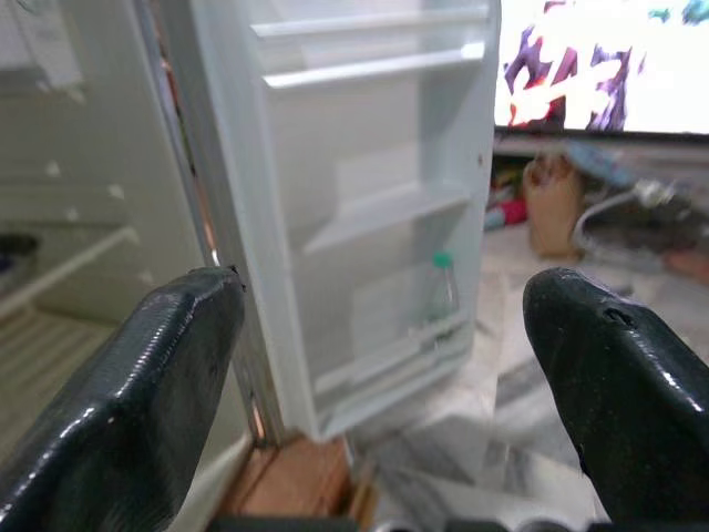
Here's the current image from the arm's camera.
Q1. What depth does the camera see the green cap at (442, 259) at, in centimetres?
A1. 78.6 cm.

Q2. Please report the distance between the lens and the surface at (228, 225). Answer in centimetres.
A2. 57.3 cm.

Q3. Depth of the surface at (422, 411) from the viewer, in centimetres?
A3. 114.8 cm.

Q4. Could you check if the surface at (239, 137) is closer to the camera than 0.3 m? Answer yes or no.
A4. No.

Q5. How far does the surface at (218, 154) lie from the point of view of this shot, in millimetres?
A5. 522 mm.

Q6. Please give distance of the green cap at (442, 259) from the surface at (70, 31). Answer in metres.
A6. 0.602 m.

